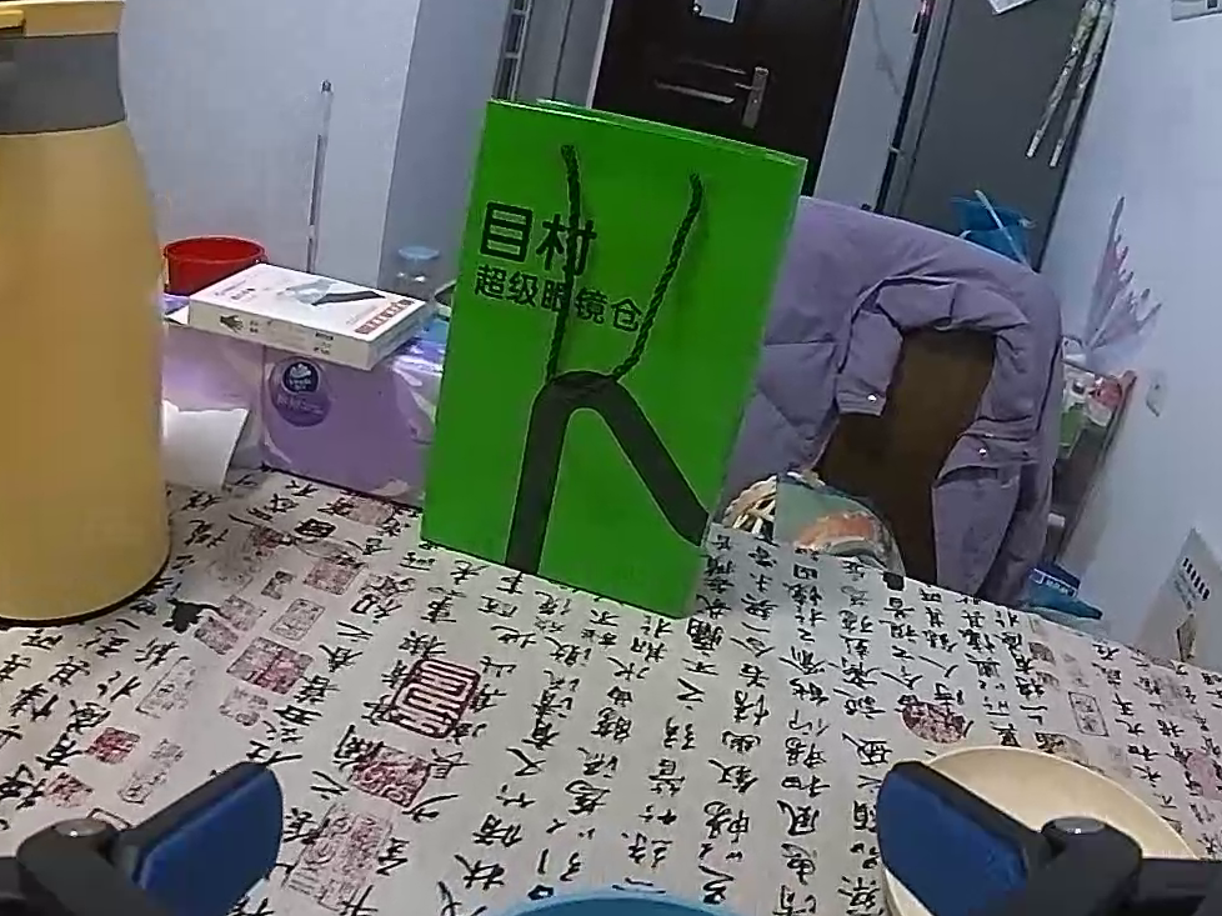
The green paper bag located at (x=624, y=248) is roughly 17 centimeters across.
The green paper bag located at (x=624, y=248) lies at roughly 47 centimeters from the camera.
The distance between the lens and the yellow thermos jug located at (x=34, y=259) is 35 centimeters.
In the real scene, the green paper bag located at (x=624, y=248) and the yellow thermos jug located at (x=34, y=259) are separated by 29 centimeters, point to point.
